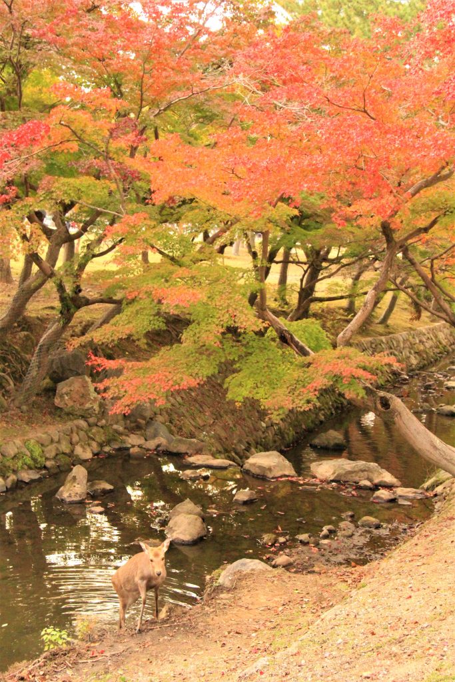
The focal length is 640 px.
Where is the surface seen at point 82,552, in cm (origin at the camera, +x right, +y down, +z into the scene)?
(-265, 388, 1178)

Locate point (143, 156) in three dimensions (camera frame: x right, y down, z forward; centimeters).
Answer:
(-215, -471, 1641)

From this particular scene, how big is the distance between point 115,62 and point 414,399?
17075mm

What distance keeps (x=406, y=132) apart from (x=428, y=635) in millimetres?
8134

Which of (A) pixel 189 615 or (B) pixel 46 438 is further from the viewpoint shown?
(B) pixel 46 438

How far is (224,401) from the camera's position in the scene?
2072 cm

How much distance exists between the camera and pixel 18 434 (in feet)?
54.4

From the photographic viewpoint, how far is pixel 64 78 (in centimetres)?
1636

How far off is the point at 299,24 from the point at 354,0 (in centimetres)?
1475

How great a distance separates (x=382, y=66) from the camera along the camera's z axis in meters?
12.4

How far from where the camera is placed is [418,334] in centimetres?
3500

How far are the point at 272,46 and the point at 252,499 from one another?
10370 mm

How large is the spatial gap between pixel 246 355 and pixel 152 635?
841 cm

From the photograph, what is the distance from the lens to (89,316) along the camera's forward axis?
72.8 ft

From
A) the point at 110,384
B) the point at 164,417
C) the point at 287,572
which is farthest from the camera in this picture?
the point at 164,417

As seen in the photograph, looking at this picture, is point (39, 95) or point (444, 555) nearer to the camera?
point (444, 555)

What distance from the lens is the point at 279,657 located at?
6.78 metres

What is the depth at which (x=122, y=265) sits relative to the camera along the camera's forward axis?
49.9ft

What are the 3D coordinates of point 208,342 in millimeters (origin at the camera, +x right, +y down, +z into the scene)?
(-427, 37, 14172)

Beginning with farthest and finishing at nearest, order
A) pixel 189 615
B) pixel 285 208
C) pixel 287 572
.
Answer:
pixel 285 208
pixel 287 572
pixel 189 615

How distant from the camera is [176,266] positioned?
14188 millimetres

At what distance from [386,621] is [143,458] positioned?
11.4 metres

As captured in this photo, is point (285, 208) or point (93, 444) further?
point (93, 444)
